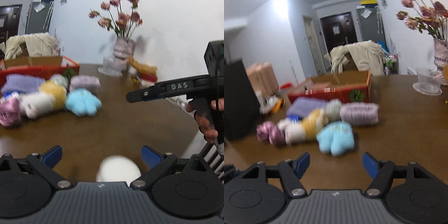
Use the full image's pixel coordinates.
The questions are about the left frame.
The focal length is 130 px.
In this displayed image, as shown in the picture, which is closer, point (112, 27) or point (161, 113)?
point (161, 113)

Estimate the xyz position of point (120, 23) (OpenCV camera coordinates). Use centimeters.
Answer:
(6.1, -52.8, 63.9)

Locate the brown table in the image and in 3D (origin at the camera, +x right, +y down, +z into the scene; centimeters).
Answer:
(103, 131), at (-1.9, 4.2, 27.7)

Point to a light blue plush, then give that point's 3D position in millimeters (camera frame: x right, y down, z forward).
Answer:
(84, 102), at (-66, -22, 301)

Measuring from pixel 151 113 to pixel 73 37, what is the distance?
160.4 centimetres

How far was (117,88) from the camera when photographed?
1.734 ft

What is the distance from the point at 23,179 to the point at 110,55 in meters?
1.112

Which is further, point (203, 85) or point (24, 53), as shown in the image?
point (24, 53)

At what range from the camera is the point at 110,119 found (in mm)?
323

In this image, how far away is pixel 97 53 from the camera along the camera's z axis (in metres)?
1.159

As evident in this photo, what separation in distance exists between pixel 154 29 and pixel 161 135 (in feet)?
2.324

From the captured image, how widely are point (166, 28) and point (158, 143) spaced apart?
704 millimetres

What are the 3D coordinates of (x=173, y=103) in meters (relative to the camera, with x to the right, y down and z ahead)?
(0.291, -0.040, 0.557)

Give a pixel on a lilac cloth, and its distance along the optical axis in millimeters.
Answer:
[21,82], 296 millimeters

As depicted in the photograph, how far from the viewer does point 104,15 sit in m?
0.978

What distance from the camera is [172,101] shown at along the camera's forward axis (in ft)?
1.927

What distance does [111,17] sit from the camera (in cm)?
92.0

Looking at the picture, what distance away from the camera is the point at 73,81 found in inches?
13.95

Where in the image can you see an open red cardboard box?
(34, 71)

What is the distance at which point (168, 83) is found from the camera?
0.490 ft
